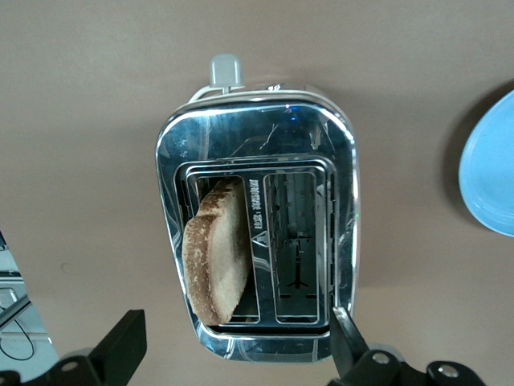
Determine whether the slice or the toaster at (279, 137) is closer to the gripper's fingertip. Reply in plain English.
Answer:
It's the slice that's closer.
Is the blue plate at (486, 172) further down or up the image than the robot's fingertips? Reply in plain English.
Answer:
In the image, the blue plate at (486, 172) appears further up.
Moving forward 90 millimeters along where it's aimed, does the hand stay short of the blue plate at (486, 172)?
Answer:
Yes.
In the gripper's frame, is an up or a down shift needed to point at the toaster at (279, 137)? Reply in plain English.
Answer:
It's up in the gripper's frame.
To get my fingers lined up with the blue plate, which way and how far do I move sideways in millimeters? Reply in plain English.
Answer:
Looks like 286 millimeters right.
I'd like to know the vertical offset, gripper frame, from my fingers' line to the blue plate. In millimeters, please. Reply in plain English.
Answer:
72 millimeters up in the wrist view.
